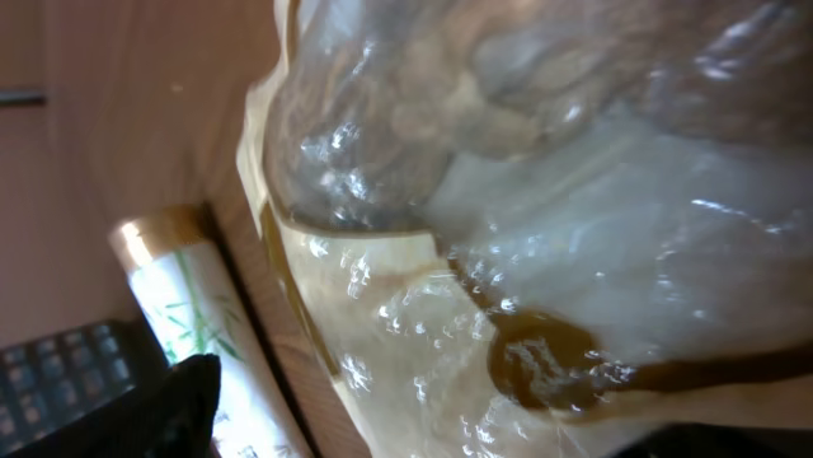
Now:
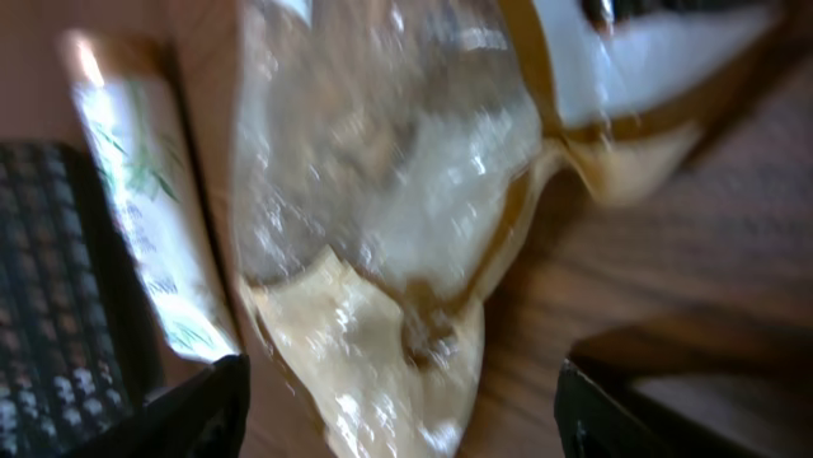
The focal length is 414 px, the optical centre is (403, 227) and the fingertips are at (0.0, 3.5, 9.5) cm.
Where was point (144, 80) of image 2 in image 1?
[189, 247]
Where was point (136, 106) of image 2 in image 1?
[185, 274]
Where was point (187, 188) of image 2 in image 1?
[249, 343]
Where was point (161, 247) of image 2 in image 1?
[234, 413]
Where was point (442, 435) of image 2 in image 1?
out of view
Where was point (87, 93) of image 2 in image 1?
[135, 273]
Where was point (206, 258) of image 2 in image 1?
[284, 414]
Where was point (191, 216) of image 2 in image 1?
[258, 371]
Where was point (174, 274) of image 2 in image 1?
[253, 440]
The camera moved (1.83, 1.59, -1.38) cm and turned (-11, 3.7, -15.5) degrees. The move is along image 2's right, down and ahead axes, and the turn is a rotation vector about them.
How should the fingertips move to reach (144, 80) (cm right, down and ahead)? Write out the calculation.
Match in image 1: (189, 247)
Lens distortion: small
Without the rotation = (189, 247) rotated by (11, -3.7, 15.5) degrees = (162, 102)
Parallax in y = 102 - 80 = 22 px
Pixels from centre = 102 - 227 = -125 px
Depth = (focal length × move down - pixels from centre × move ahead) / parallax = (414 × 1.59 - (-125) × (-1.38)) / 22 = (658.26 - 172.5) / 22 = 485.76 / 22 = 22.1 cm
Right of the camera ≈ -14.0 cm
Down from the camera ≈ -7.9 cm
Offset = (right, down, depth) - fingertips = (-14.0, -7.9, 22.1) - (0.0, 3.5, 9.5) = (-14.0, -11.4, 12.6) cm
Would the fingertips close on that exact spot? no
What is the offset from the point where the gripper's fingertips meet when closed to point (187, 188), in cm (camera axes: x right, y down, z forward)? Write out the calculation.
Match in image 1: (249, 343)
Lens distortion: small
Without the rotation = (249, 343) rotated by (11, -3.7, 15.5) degrees = (207, 215)
Parallax in y = 215 - 188 = 27 px
Pixels from centre = 215 - 227 = -12 px
Depth = (focal length × move down - pixels from centre × move ahead) / parallax = (414 × 1.59 - (-12) × (-1.38)) / 27 = (658.26 - 16.56) / 27 = 641.7 / 27 = 23.8 cm
Right of the camera = (x - centre x) × depth / focal length = (187 - 403) × 23.8 / 414 = -12.4 cm
Down from the camera = (y - centre y) × depth / focal length = (188 - 227) × 23.8 / 414 = -2.2 cm
Offset = (right, down, depth) - fingertips = (-12.4, -2.2, 23.8) - (0.0, 3.5, 9.5) = (-12.4, -5.7, 14.3) cm
Would the fingertips close on that exact spot? no
